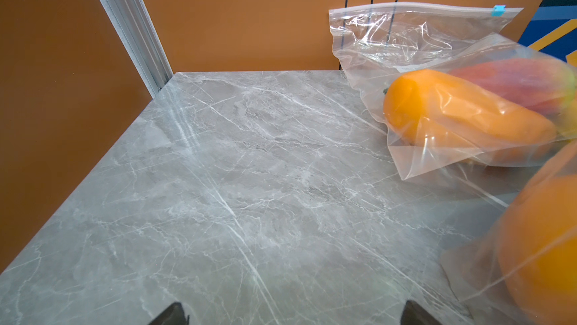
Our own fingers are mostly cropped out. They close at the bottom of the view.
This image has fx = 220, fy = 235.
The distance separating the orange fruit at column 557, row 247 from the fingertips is 11.4 cm.
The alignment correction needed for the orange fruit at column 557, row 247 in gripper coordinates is 11.1 cm to the right and 2.4 cm up.
